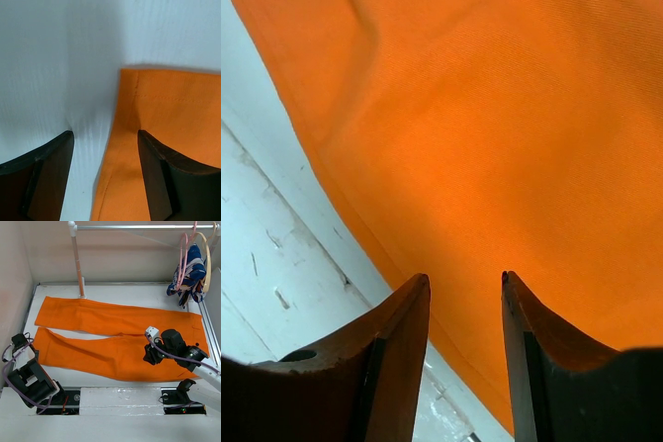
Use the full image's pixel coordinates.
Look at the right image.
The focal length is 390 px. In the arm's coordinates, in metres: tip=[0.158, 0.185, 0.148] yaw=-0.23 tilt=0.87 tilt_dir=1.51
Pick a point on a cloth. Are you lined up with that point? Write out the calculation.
Cloth: pixel (556, 119)
Going straight down, the gripper lands at: (507, 255)
Offset right in the picture ≈ 0.034 m
Offset up in the picture ≈ 0.087 m
Picture right, in the arm's axes = (cos(yaw), sin(yaw)) = (cos(-0.23), sin(-0.23)) = (0.974, -0.228)
Picture up, in the arm's axes = (-sin(yaw), cos(yaw)) = (0.228, 0.974)
Move = offset right × picture right + offset up × picture up = 0.034 × (0.974, -0.228) + 0.087 × (0.228, 0.974) = (0.053, 0.077) m
Goal = tip + move = (0.158, 0.185) + (0.053, 0.077) = (0.211, 0.262) m
Distance to move = √(0.053² + 0.077²) = 0.093 m
Lined up (within 0.02 m)? 0.093 ≥ 0.02, so no
